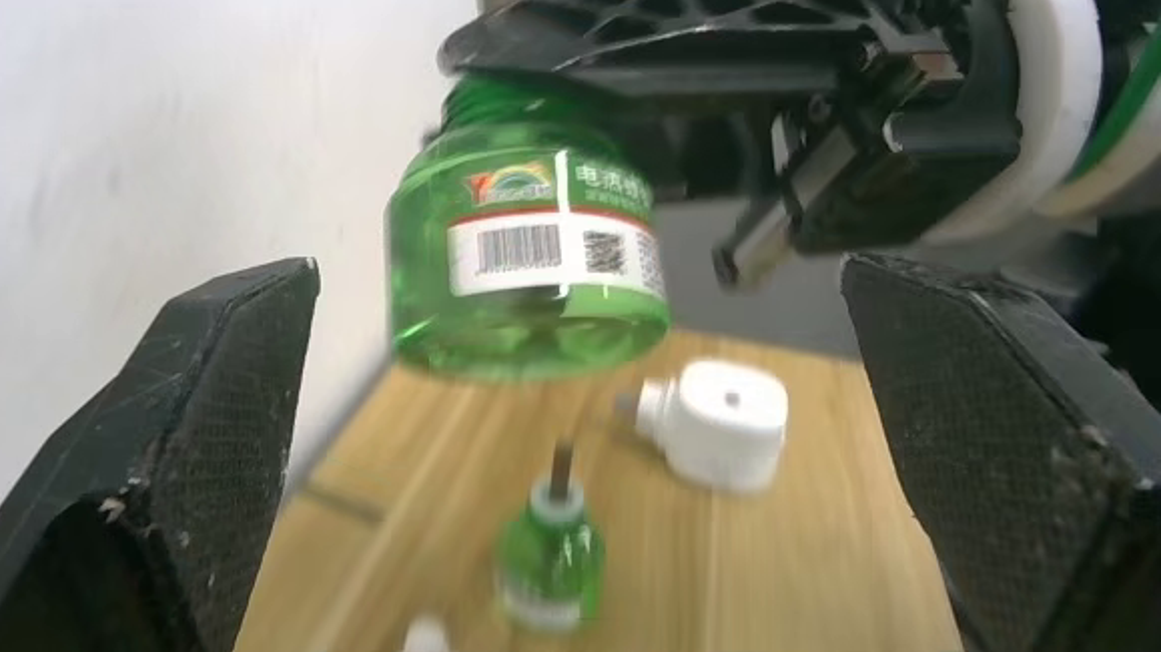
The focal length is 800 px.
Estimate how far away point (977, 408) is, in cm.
7.6
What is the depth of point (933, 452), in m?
0.083
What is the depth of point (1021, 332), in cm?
7.3
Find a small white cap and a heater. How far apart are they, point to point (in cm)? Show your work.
Small white cap: at (422, 634), depth ≈ 28.0 cm
Heater: at (714, 424), depth ≈ 38.2 cm
Difference in the image plane ≈ 13.8 cm
Depth difference = 38.2 - 28.0 = 10.2 cm
Straight-line distance = √(difference in the image plane² + depth difference²) = √(13.8² + 10.2²) = 17.2 cm
